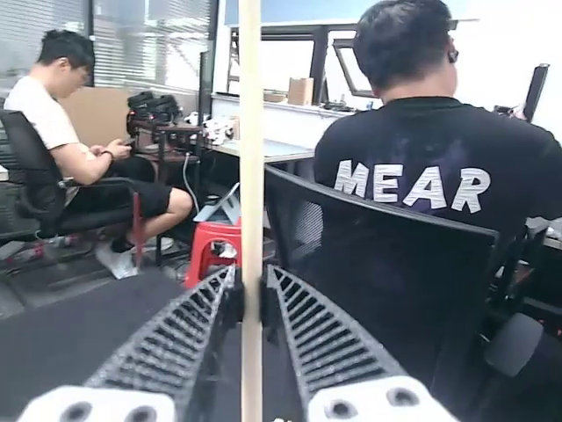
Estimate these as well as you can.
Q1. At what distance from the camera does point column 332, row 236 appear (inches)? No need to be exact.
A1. The range from the camera to point column 332, row 236 is 26 inches.

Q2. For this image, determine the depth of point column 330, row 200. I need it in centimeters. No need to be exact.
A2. Point column 330, row 200 has a depth from the camera of 63 centimeters.

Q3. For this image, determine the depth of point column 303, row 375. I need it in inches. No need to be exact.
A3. Point column 303, row 375 is at a depth of 3 inches.

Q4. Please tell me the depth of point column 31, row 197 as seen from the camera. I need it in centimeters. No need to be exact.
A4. The z-distance from the camera to point column 31, row 197 is 140 centimeters.

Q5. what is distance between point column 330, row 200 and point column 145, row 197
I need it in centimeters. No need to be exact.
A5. Going straight from point column 330, row 200 to point column 145, row 197 covers 110 centimeters.

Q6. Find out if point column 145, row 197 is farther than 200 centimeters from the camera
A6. No

